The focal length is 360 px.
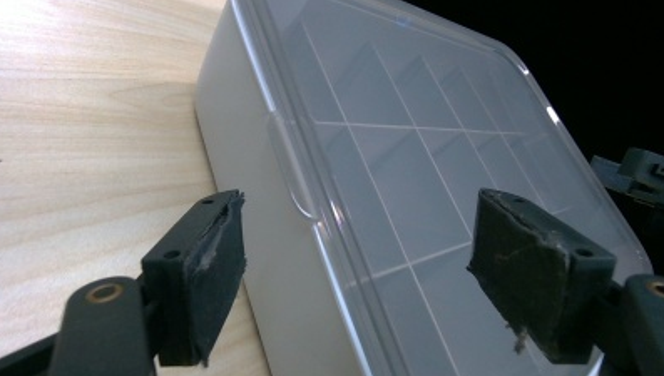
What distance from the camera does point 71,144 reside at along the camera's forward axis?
16.3 centimetres

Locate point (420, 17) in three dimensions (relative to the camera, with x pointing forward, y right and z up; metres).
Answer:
(0.254, 0.063, 0.120)

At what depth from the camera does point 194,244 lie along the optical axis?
0.229 ft

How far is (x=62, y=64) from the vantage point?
0.178 metres

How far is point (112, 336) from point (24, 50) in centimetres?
18.6

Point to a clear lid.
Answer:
(412, 152)

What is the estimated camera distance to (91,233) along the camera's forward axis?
0.498ft

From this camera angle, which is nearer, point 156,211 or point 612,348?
point 612,348

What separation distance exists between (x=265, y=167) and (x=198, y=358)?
0.084 meters

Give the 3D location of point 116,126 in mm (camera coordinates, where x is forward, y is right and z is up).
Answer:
(180, -108, 31)

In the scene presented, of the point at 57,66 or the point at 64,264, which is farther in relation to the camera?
the point at 57,66

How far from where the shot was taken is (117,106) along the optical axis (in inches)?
7.28

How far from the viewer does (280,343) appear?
0.156m

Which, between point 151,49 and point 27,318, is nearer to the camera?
point 27,318

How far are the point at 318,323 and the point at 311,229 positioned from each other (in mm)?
35

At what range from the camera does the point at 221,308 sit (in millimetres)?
81

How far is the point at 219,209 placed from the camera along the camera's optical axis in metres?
0.085
